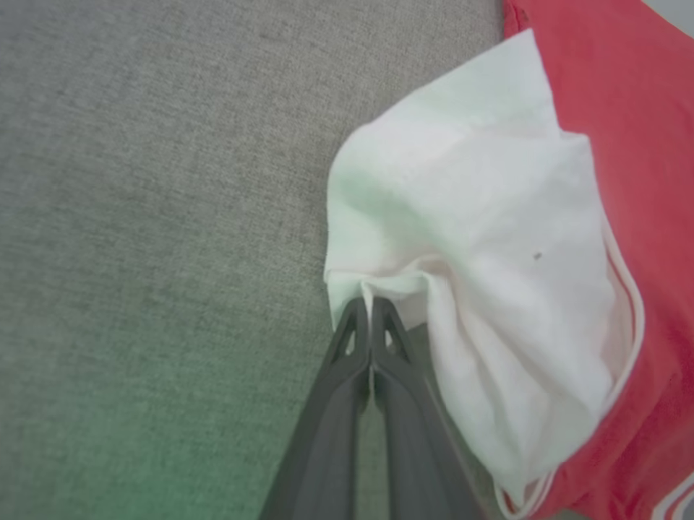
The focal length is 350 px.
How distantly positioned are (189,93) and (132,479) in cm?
10.8

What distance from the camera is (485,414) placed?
91 mm

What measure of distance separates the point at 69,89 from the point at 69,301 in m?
0.059

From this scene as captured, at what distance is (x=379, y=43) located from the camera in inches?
5.55

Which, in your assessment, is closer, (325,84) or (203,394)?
(203,394)

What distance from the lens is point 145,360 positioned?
9.3 centimetres

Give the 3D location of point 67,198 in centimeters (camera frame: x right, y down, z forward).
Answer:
(-7.2, -1.6, 9.6)

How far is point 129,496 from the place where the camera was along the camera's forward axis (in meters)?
0.087

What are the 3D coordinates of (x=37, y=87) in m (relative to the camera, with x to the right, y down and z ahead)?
(-0.084, -0.047, 0.100)

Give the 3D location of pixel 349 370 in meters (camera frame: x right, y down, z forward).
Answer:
(0.001, 0.023, 0.074)

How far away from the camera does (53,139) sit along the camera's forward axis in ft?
0.322

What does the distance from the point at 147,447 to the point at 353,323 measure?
0.061 m

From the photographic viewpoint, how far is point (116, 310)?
94 mm

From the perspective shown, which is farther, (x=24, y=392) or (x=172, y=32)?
(x=172, y=32)

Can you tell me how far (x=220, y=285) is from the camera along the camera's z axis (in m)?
0.102

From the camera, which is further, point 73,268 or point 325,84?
point 325,84

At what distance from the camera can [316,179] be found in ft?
0.384

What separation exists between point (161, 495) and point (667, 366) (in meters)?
0.172

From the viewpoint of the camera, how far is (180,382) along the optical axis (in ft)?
0.310

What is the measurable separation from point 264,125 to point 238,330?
0.065 metres

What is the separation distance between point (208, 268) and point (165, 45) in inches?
2.83
